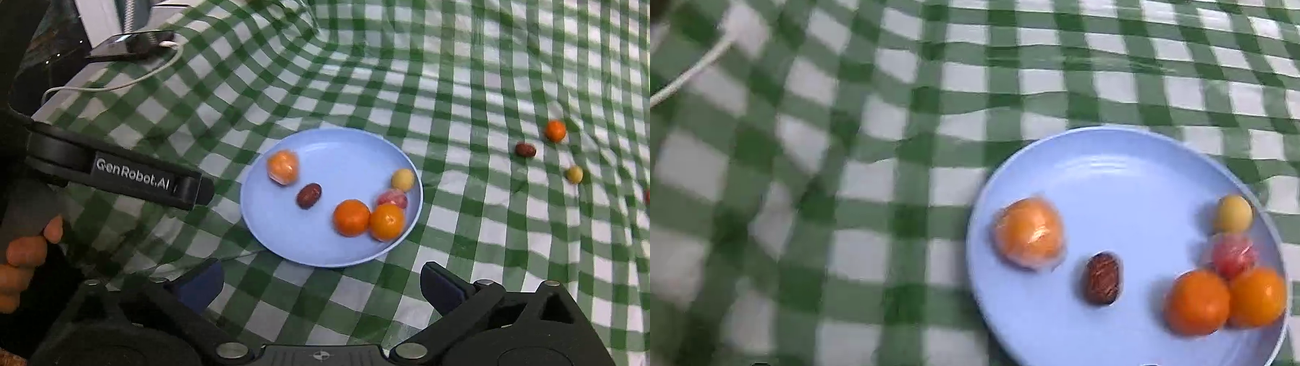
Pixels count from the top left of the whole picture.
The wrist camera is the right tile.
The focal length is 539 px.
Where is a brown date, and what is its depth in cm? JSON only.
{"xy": [1102, 277], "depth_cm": 29.1}
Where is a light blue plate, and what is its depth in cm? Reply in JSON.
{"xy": [1092, 168], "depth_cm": 34.7}
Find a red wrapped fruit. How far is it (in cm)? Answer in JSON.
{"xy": [1233, 257], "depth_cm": 29.2}
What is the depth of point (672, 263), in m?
0.196
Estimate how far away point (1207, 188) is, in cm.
33.3
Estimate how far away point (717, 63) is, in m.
0.264
